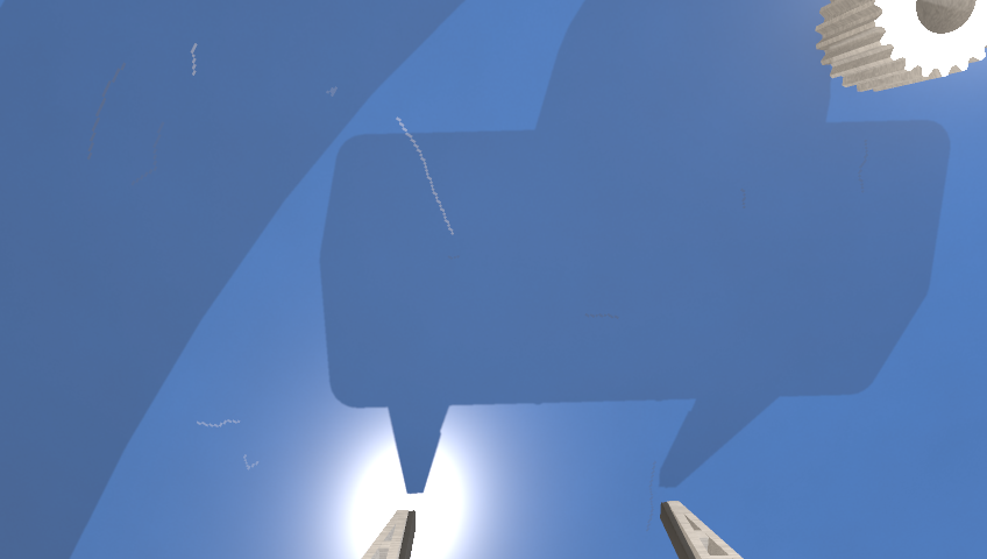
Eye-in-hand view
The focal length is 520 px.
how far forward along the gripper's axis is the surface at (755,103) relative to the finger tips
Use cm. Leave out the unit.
1.4
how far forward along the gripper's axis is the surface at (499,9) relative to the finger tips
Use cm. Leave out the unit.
1.6
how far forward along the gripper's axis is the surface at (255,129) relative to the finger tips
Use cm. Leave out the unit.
1.5
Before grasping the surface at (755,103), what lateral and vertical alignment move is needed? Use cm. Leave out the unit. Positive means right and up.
5.8, 11.7
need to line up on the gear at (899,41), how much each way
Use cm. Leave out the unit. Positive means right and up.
7.8, 12.9
